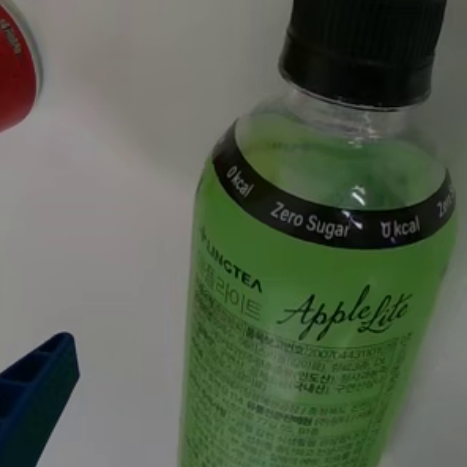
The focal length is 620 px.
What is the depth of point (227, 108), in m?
0.189
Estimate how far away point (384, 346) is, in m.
0.137
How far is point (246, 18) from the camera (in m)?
0.173
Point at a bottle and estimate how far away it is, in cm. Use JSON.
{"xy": [321, 250], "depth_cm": 12.3}
